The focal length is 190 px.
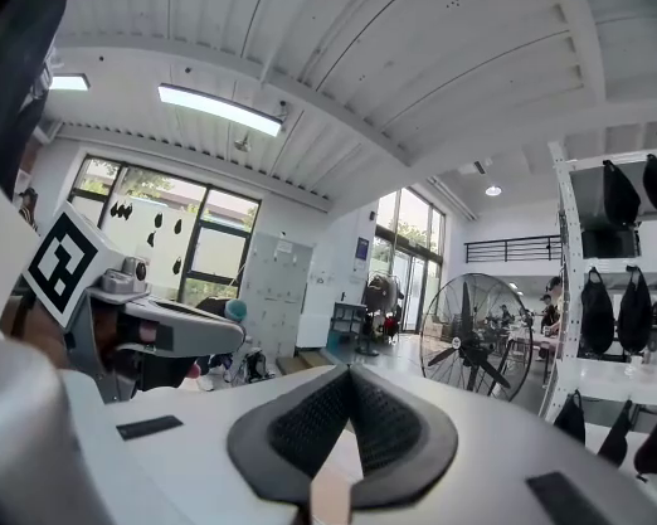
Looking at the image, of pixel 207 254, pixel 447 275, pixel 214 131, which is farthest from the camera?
pixel 447 275

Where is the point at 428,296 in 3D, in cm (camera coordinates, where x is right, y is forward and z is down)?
(322.6, 556.2, 109.7)

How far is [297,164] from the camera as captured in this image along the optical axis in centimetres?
267.9

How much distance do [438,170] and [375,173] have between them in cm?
94.9

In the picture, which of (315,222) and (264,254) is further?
(315,222)

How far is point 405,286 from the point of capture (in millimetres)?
5090

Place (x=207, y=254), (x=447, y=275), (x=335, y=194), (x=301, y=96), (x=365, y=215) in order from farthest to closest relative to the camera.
1. (x=447, y=275)
2. (x=365, y=215)
3. (x=335, y=194)
4. (x=207, y=254)
5. (x=301, y=96)

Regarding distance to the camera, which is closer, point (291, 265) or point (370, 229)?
point (291, 265)

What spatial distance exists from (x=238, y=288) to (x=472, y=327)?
3.32 m

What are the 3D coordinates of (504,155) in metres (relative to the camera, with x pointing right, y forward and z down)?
(4.426, 3.337, -2.872)

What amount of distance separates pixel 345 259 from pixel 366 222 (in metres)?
1.05

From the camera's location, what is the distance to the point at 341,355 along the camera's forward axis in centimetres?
273.1

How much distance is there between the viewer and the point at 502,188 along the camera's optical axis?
174.49 inches

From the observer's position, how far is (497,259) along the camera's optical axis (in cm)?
503.7

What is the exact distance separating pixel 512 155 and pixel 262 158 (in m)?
5.79

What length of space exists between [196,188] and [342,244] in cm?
289.1

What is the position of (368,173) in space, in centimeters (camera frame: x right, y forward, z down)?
(54.6, 254.9, -128.9)

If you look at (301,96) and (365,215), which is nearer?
(301,96)

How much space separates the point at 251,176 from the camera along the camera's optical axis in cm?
296.0

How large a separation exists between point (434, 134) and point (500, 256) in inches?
236.34

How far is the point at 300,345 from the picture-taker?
2830 mm

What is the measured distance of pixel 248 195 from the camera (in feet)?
10.83

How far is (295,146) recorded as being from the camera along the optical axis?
90.23 inches
